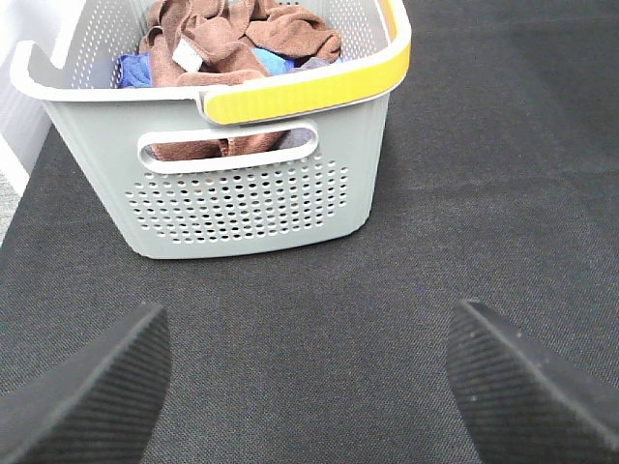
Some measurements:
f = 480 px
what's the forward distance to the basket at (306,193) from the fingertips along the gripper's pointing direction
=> 26.3cm along the approach axis.
